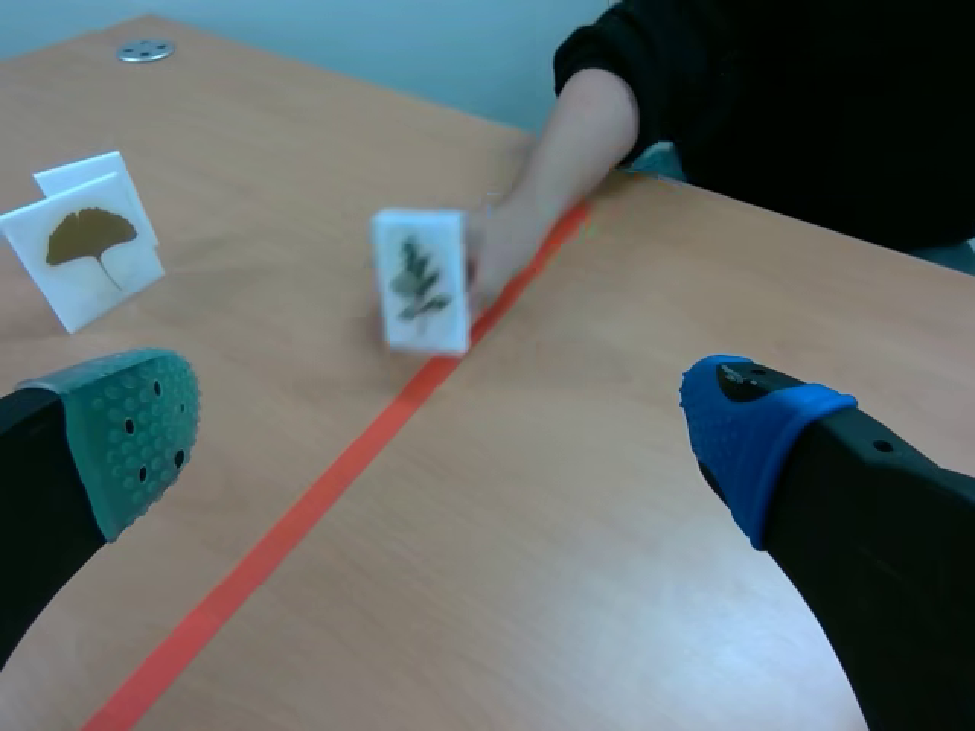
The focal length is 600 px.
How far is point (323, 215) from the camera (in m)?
0.58
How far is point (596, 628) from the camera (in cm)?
33.0
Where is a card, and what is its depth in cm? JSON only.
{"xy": [418, 244], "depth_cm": 37.2}
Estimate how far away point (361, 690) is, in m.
0.31
